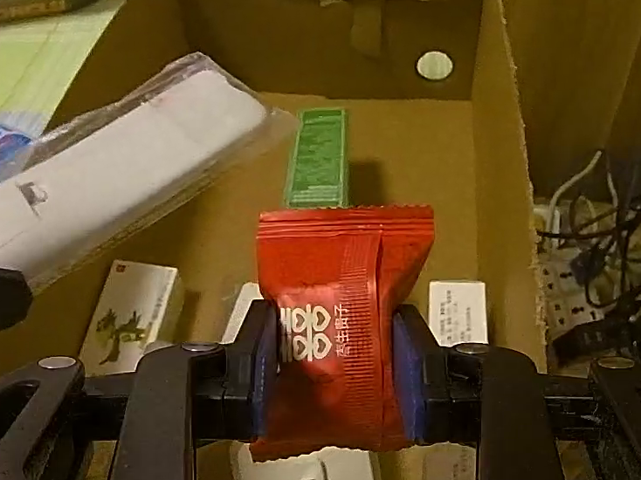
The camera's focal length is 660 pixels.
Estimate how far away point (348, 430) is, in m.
0.132
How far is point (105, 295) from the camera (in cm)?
33.2
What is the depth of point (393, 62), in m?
0.448
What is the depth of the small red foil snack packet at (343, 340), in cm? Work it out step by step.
Real size ≈ 5.5 cm
Opposite edges: (341, 447), (346, 208)
Apparent size = √((346 − 341)² + (447 − 208)²) = 239 px
Distance = focal length × real size ÷ apparent size = 660 × 5.5 ÷ 239 = 15.2 cm
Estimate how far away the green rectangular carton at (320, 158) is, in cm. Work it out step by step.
Real size ≈ 3.0 cm
Opposite edges: (291, 158), (348, 158)
Apparent size = 348 − 291 = 57 px
Distance = focal length × real size ÷ apparent size = 660 × 3.0 ÷ 57 = 34.7 cm
